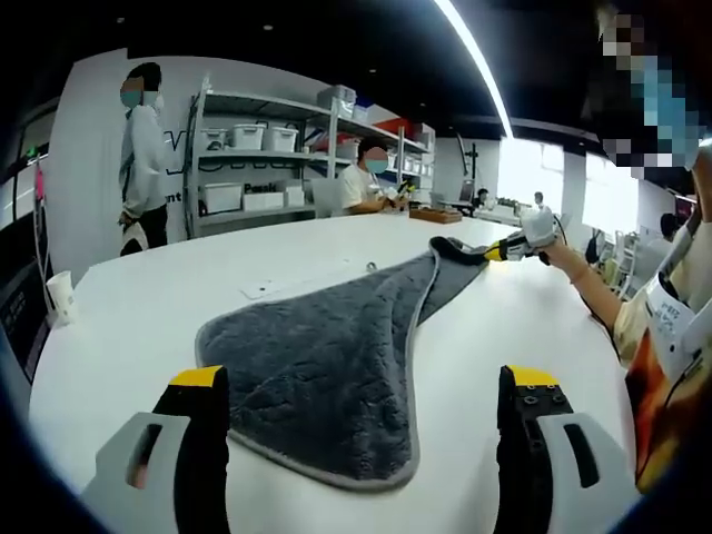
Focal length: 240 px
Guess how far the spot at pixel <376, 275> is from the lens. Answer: ~46.1 cm
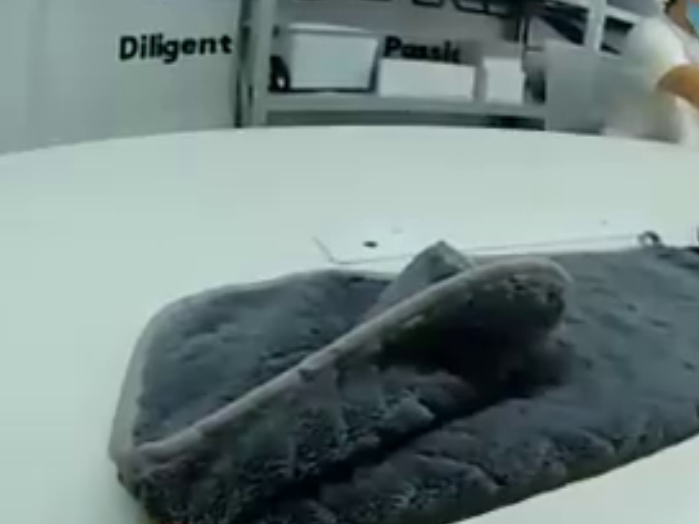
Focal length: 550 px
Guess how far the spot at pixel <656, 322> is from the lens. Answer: ~25.8 cm
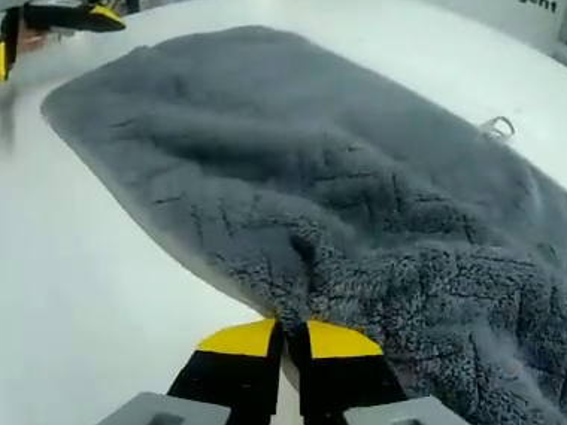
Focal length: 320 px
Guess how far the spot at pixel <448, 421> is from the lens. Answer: ~5.3 cm
